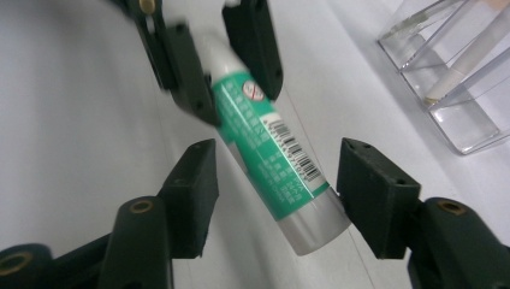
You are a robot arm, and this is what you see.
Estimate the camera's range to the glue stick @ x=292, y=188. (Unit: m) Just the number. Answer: 0.092
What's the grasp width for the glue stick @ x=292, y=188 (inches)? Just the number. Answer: 0.9
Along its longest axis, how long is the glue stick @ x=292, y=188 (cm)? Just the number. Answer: 8.8
